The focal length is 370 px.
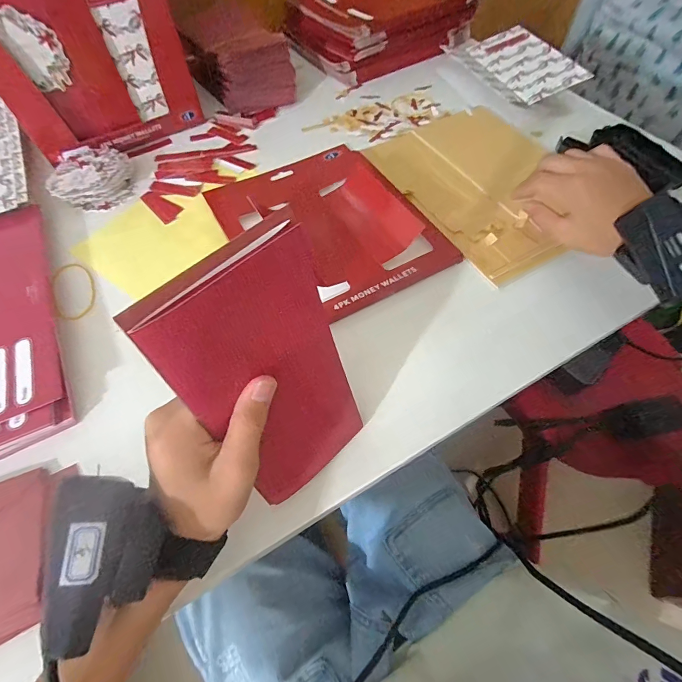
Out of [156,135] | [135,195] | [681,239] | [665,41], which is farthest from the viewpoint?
[665,41]

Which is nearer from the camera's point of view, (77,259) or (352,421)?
(352,421)

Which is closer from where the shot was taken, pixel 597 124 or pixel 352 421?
pixel 352 421

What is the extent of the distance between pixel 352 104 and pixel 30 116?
1.282 ft

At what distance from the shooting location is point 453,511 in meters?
0.39

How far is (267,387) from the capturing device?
0.19 m

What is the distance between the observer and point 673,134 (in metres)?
1.03

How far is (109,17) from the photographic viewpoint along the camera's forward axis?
0.40m

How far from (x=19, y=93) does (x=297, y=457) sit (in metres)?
0.48

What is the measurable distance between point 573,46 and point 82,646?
1.66 m

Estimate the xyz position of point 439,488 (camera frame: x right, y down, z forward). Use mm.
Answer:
(106, 159, 399)

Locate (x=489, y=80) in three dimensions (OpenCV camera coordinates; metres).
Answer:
(0.202, -0.355, 0.509)

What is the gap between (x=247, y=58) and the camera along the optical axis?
496 mm

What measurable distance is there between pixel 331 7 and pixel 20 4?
0.41 metres

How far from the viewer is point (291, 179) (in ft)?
1.49

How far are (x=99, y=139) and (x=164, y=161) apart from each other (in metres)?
0.08

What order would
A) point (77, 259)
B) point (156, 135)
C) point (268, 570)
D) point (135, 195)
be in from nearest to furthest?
point (268, 570) → point (77, 259) → point (135, 195) → point (156, 135)

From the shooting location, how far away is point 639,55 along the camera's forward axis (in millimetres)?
991

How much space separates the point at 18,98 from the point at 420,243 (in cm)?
45.3

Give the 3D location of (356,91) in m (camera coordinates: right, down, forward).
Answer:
(0.024, -0.375, 0.563)

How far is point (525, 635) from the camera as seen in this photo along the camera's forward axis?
0.957 ft

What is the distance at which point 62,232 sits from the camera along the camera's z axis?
1.365ft

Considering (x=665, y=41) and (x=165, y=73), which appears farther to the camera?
(x=665, y=41)
